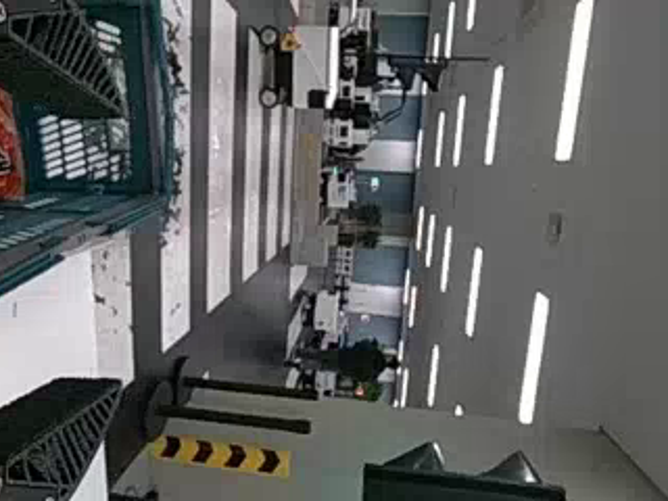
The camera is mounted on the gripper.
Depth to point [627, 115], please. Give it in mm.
3055 mm
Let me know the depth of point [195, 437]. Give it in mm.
2519 mm
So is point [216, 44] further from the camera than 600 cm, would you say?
no
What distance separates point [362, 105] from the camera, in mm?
9399 mm
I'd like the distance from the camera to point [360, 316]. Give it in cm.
1361.4 cm
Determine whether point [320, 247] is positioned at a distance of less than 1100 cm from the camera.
yes
